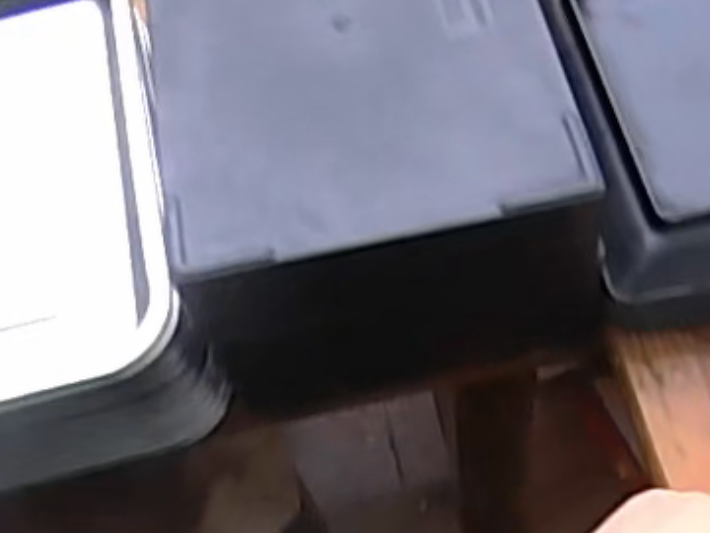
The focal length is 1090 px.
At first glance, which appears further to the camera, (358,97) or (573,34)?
(573,34)

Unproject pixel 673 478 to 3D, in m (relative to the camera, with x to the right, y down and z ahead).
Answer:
(0.174, 0.116, 0.598)

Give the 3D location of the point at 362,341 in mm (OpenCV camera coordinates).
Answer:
(5, 43, 629)

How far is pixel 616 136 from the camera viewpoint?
2.046 feet

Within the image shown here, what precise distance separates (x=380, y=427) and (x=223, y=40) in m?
0.914

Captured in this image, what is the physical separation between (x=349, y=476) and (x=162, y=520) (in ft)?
1.230

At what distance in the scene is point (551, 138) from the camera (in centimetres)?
54.5

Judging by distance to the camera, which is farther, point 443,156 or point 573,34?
point 573,34

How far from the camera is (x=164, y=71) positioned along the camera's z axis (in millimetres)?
594

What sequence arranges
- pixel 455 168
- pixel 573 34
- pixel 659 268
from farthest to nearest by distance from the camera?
pixel 573 34 → pixel 659 268 → pixel 455 168

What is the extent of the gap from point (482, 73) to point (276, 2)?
12.7 centimetres

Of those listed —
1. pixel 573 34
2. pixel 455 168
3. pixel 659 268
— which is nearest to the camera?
pixel 455 168

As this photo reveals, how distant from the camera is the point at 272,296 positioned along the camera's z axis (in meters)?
0.621

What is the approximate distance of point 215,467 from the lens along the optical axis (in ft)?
3.675

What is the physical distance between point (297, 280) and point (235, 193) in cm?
8.6

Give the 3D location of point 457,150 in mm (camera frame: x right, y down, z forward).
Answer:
(52, -59, 552)

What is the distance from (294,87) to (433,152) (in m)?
0.087

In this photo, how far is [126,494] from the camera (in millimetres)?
1133

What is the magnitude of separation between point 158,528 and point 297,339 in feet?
1.777

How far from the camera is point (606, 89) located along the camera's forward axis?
645 mm

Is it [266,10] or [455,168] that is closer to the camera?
[455,168]

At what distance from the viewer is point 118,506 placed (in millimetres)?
1127

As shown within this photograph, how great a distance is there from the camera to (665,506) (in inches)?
14.06
